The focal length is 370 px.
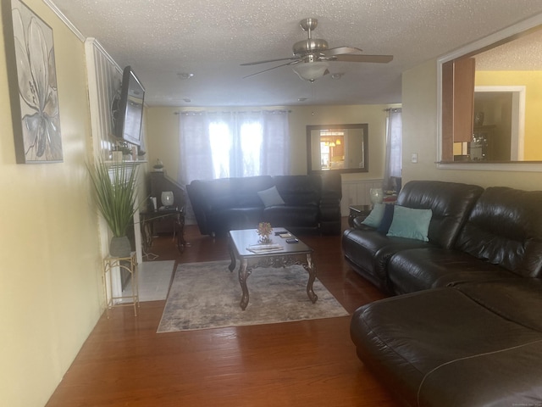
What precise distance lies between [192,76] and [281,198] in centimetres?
272

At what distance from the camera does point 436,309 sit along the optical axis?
2027mm

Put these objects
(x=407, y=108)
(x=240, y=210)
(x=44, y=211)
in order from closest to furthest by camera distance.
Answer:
(x=44, y=211) → (x=407, y=108) → (x=240, y=210)

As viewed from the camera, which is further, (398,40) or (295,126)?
(295,126)

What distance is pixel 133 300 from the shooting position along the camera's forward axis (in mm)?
3322

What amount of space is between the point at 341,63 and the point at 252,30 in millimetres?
1421

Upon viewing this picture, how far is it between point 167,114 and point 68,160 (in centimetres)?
477

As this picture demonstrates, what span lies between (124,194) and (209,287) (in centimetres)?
129

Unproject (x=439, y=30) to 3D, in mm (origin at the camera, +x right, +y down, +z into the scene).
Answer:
(1456, -1485, 3178)

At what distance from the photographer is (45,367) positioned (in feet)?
6.53

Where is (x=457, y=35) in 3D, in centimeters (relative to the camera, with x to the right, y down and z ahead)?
(167, -150, 330)

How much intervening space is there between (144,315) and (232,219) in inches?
117

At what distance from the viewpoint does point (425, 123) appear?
4391 millimetres

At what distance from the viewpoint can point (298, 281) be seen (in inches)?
150

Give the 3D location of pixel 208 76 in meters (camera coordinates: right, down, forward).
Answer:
(-0.76, -1.55, 4.53)

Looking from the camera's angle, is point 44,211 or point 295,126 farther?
point 295,126

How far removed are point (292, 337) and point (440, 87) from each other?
3.15 metres

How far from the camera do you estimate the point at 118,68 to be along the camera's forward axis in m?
4.00

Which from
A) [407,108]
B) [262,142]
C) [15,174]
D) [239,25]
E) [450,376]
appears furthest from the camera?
[262,142]

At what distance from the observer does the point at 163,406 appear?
1.95m

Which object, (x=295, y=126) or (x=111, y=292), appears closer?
(x=111, y=292)

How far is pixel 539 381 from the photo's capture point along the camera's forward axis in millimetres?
1377

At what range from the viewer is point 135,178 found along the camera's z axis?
12.2ft
